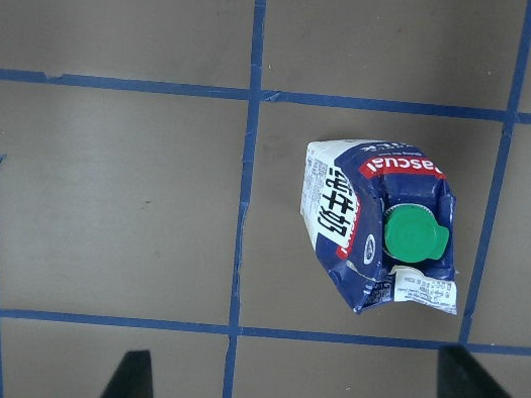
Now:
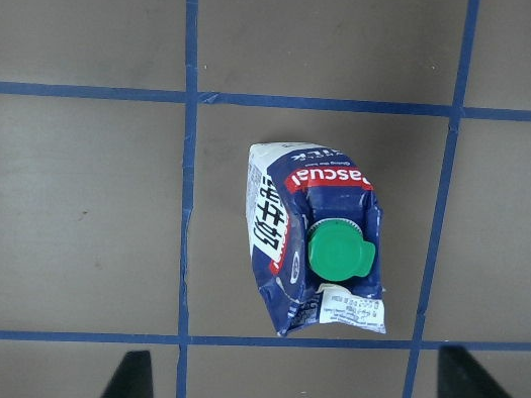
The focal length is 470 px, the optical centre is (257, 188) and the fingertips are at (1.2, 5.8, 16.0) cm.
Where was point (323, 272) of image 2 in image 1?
[398, 253]
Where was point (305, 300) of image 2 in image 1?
[380, 280]
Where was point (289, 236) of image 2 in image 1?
[360, 222]
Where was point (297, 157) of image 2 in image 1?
[367, 148]
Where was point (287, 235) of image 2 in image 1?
[357, 222]
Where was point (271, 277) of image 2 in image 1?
[340, 261]
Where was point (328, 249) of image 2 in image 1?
[403, 232]
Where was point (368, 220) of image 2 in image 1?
[441, 207]
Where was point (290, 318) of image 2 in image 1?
[366, 295]
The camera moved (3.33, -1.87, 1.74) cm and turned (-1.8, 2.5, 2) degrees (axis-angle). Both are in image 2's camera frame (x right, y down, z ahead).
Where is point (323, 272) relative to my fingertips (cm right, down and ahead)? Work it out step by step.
Match in image 1: (398, 253)
Lens distortion: small
With the camera's turn undone = (398, 253) rotated by (1.8, -2.5, -2) degrees = (377, 233)
Parallax in x = 377 − 323 = 54 px
Pixels from centre = 377 − 257 = 120 px
Depth = (focal length × move right − pixels from centre × move ahead) / parallax = (470 × 3.33 − 120 × 1.74) / 54 = (1565.1 − 208.8) / 54 = 1356.3 / 54 = 25.1 cm
Right of the camera = (x − centre x) × depth / focal length = (323 − 257) × 25.1 / 470 = 3.5 cm
Down from the camera = (y − centre y) × depth / focal length = (272 − 188) × 25.1 / 470 = 4.5 cm
From the fingertips = (right, down, depth) − fingertips = (3.5, 4.5, 25.1) − (1.2, 5.8, 16.0) = (2.3, -1.3, 9.1) cm
If I closed now, would that point be between the fingertips? no
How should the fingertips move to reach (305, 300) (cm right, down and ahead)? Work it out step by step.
Match in image 1: (380, 280)
Lens distortion: small
With the camera's turn undone = (380, 280) rotated by (1.8, -2.5, -2) degrees = (361, 260)
Parallax in x = 361 − 305 = 56 px
Pixels from centre = 361 − 257 = 104 px
Depth = (focal length × move right − pixels from centre × move ahead) / parallax = (470 × 3.33 − 104 × 1.74) / 56 = (1565.1 − 180.96) / 56 = 1384.14 / 56 = 24.7 cm
Right of the camera = (x − centre x) × depth / focal length = (305 − 257) × 24.7 / 470 = 2.5 cm
Down from the camera = (y − centre y) × depth / focal length = (300 − 188) × 24.7 / 470 = 5.9 cm
From the fingertips = (right, down, depth) − fingertips = (2.5, 5.9, 24.7) − (1.2, 5.8, 16.0) = (1.3, 0.1, 8.7) cm
If I closed now, would that point be between the fingertips? no
